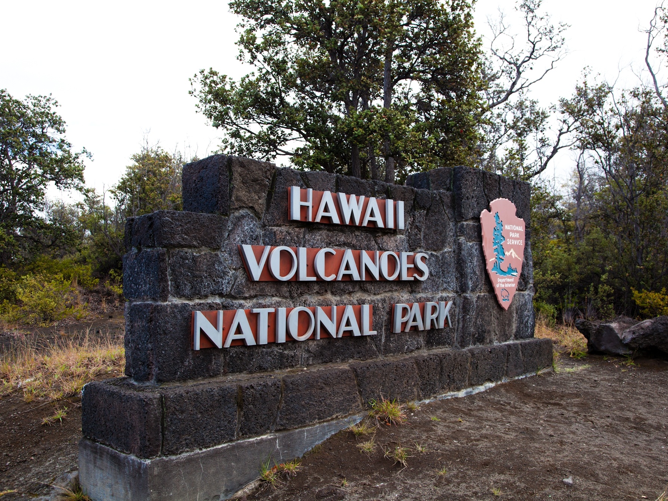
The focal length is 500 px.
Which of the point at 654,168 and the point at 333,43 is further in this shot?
the point at 333,43

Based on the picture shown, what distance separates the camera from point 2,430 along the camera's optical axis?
13.3 ft

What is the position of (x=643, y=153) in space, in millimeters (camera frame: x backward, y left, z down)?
(-9267, -5774, -1809)

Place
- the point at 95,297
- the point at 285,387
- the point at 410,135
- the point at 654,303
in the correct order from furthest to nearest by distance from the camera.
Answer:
1. the point at 95,297
2. the point at 410,135
3. the point at 654,303
4. the point at 285,387

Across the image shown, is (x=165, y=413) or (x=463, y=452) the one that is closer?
(x=165, y=413)

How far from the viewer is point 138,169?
14.3 metres

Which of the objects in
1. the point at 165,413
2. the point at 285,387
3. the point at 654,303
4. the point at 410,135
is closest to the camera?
the point at 165,413

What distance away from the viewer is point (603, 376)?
17.3ft

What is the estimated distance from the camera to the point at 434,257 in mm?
4380

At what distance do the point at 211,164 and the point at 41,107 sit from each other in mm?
11266

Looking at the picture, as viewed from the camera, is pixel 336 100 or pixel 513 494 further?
pixel 336 100

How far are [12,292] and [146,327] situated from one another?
10508 mm

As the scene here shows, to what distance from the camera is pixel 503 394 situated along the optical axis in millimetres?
4543

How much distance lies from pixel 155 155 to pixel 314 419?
1377 centimetres

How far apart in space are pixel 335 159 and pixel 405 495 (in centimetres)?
1030

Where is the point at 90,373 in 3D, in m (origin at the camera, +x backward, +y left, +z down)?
(-5.15, 2.50, 1.26)

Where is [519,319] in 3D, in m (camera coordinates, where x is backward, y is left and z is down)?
(-5.14, -1.92, 0.71)

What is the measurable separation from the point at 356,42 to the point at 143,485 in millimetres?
12289

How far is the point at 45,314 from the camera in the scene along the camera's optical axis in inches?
406

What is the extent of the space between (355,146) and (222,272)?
31.9ft

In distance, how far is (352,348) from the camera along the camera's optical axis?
3726 mm

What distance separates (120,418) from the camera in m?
2.74

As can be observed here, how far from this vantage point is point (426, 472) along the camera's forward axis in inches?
117
